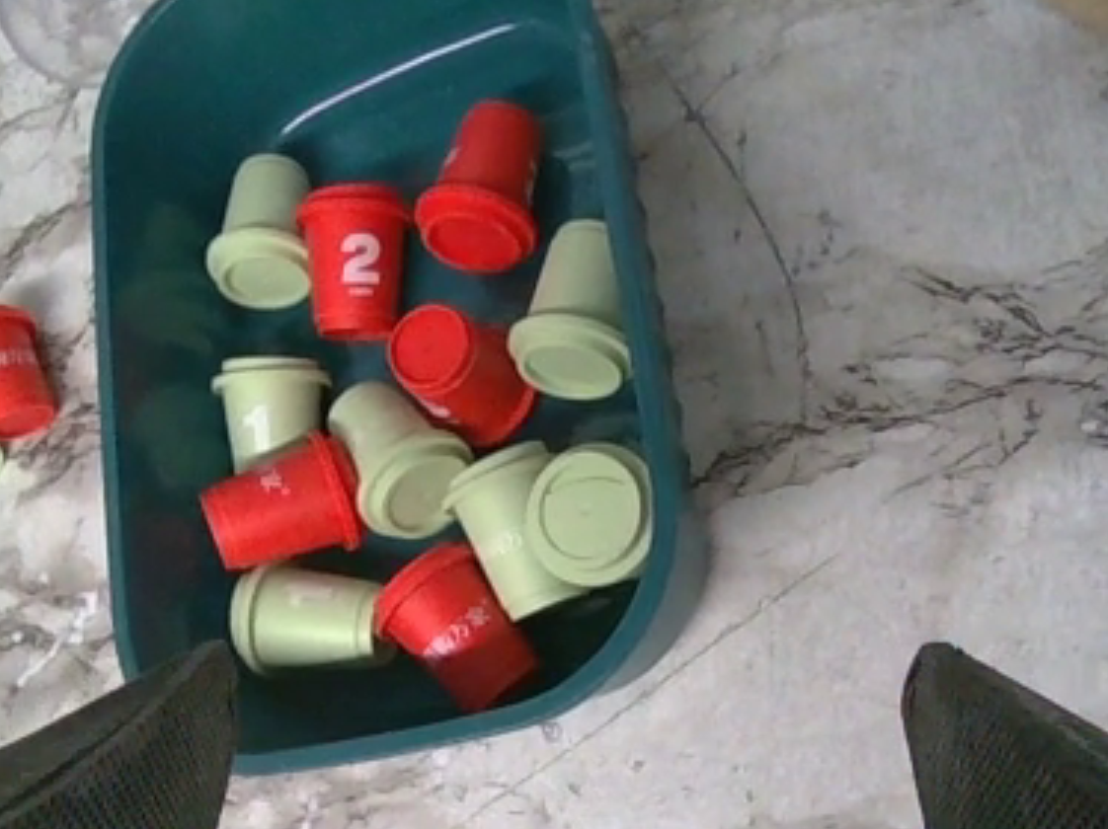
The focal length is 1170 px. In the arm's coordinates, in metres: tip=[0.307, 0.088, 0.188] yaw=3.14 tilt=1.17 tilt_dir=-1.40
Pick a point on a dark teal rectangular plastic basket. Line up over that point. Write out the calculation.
Dark teal rectangular plastic basket: pixel (339, 39)
Going straight down, the gripper lands at: (830, 766)
Gap right in the picture ≈ -0.137 m
Gap up in the picture ≈ 0.235 m
Picture right, in the arm's axes = (cos(yaw), sin(yaw)) = (cos(3.14), sin(3.14)) = (-1.000, 0.002)
Picture up, in the arm's axes = (-sin(yaw), cos(yaw)) = (-0.002, -1.000)
Move = gap right × picture right + gap up × picture up = -0.137 × (-1.000, 0.002) + 0.235 × (-0.002, -1.000) = (0.137, -0.235) m
Goal = tip + move = (0.307, 0.088) + (0.137, -0.235) = (0.444, -0.147) m
Distance to move = √(0.137² + (-0.235)²) = 0.272 m
Lined up to begin with (within 0.02 m)? 0.272 ≥ 0.02, so no
